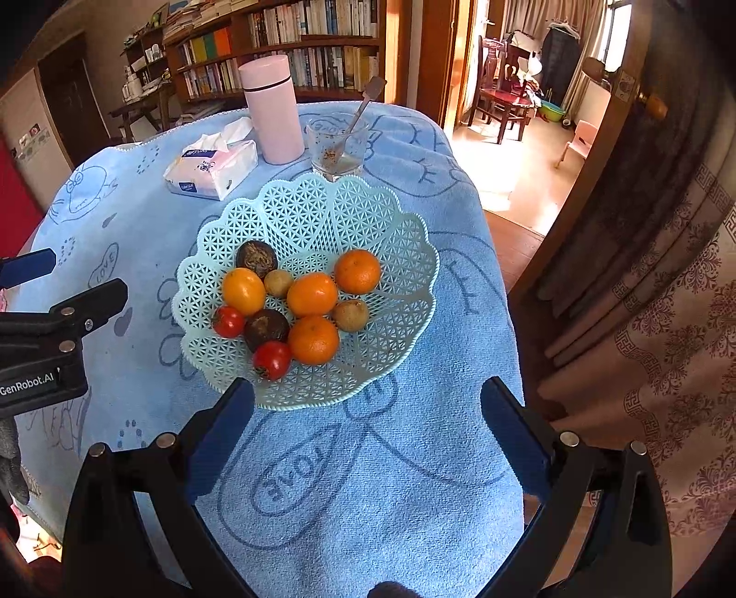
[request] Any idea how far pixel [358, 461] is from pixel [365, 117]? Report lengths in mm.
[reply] 466 mm
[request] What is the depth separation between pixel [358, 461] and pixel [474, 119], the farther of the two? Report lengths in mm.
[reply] 2030 mm
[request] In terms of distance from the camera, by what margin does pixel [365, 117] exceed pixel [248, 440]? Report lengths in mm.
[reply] 201 mm
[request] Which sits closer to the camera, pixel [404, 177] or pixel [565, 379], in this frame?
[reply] pixel [404, 177]
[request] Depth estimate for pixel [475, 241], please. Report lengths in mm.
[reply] 252 mm
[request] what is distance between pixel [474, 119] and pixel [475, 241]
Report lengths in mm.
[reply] 2782 mm
